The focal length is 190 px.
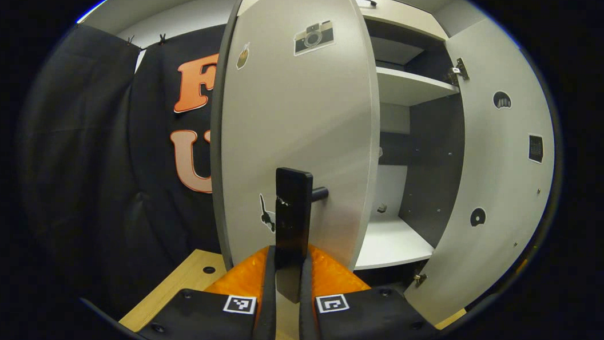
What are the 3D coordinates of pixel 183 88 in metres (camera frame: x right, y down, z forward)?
(-0.513, -0.406, 0.602)

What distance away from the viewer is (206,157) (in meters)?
0.668

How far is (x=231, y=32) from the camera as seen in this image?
22.3cm

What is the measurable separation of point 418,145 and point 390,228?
29.4 centimetres

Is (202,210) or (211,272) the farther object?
(202,210)

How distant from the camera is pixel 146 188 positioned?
0.628 m

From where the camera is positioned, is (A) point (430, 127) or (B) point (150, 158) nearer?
(A) point (430, 127)

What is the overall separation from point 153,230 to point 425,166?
1.178 m

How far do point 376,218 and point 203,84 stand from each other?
34.87 inches

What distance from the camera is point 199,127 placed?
0.640 m

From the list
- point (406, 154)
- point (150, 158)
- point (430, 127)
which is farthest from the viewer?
point (150, 158)

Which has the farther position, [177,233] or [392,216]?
[177,233]

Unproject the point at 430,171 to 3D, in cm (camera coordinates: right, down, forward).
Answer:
(34.7, 0.8, 40.4)

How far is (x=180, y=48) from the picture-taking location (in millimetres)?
558

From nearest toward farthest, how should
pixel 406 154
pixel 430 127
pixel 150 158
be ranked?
pixel 430 127, pixel 406 154, pixel 150 158

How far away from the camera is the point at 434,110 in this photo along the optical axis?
0.354 metres

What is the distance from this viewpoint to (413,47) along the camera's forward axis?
0.972 ft

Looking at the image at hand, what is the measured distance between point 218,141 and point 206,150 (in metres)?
0.476

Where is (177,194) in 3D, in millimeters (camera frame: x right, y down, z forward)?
(-577, 140, 706)

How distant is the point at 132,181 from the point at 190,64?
67.5 cm

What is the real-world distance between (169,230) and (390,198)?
1.013 metres

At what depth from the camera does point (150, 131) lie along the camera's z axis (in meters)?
0.607

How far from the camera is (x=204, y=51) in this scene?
0.575m
